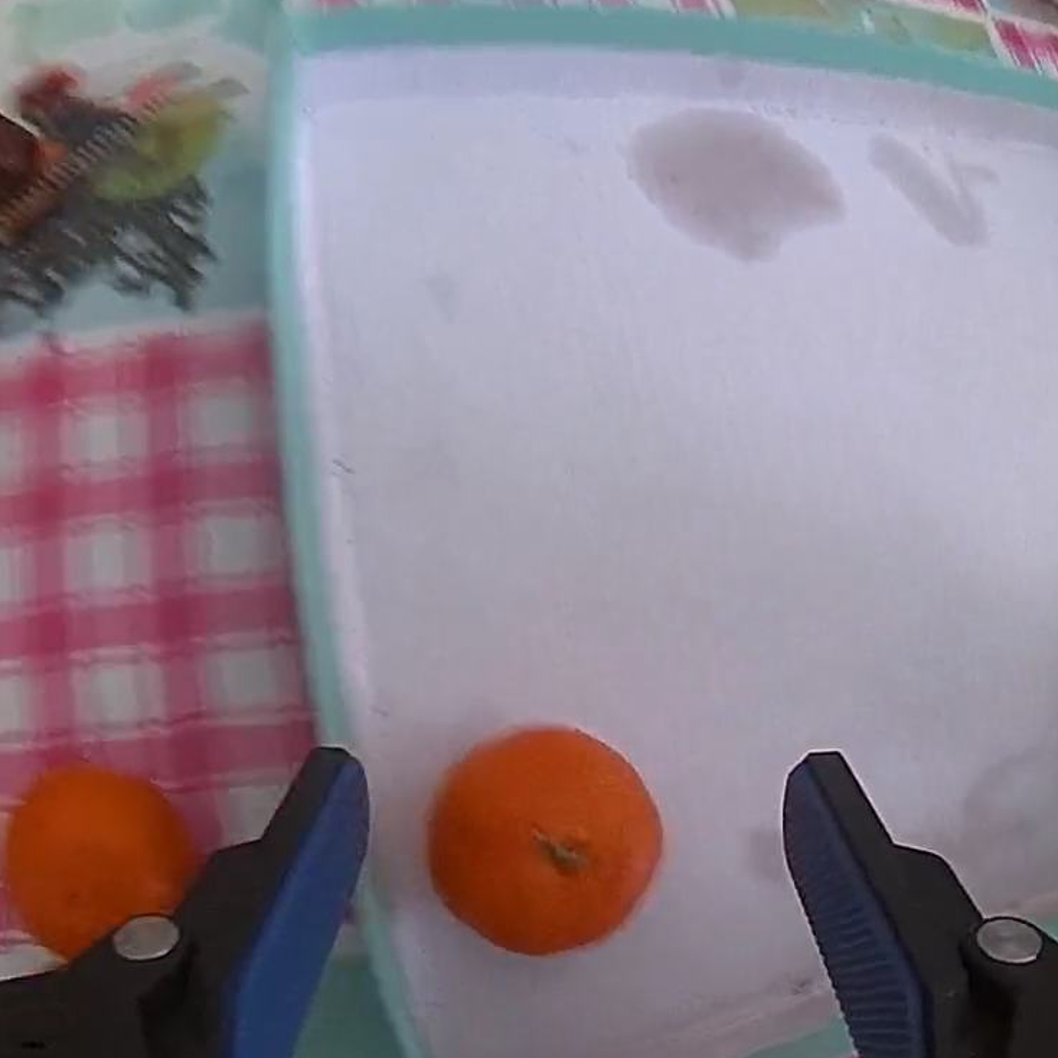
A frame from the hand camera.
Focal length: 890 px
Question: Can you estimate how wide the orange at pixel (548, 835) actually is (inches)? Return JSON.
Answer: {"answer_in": 1.5}

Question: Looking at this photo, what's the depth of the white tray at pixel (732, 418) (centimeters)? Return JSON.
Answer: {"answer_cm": 19.2}

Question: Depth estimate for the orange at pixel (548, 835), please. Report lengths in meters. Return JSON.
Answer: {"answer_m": 0.128}

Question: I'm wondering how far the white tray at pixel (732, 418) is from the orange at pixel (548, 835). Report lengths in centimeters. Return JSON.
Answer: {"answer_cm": 10.3}

